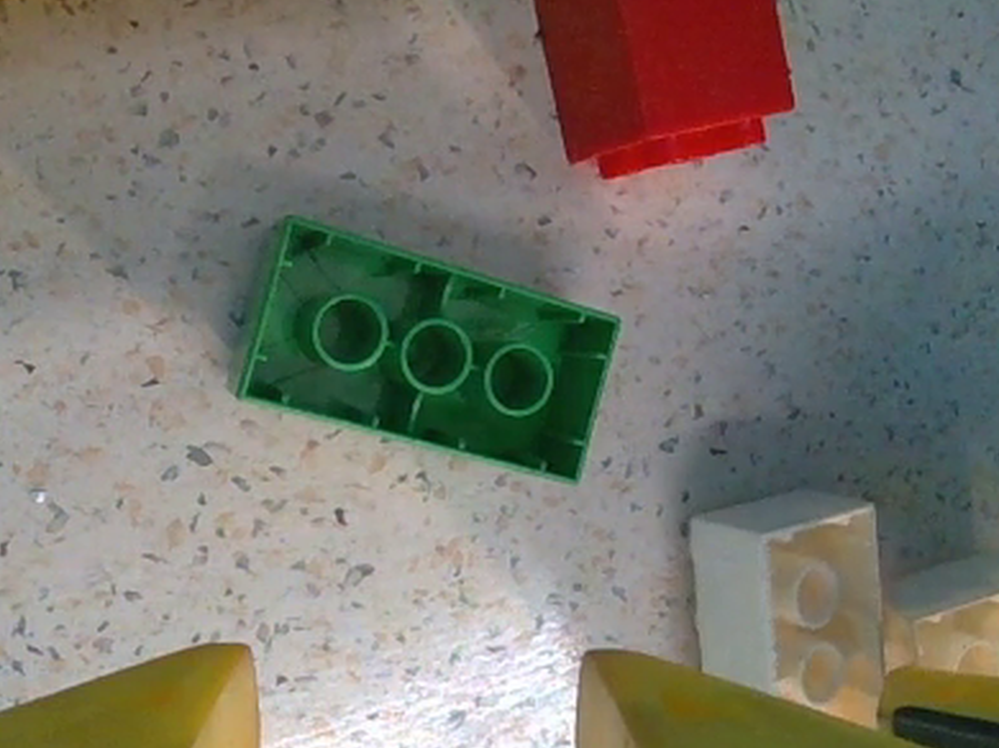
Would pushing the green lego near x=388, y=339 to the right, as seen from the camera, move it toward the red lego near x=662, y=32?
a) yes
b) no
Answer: a)
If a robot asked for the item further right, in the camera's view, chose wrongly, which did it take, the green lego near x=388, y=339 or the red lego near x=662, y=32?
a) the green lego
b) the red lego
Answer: a)
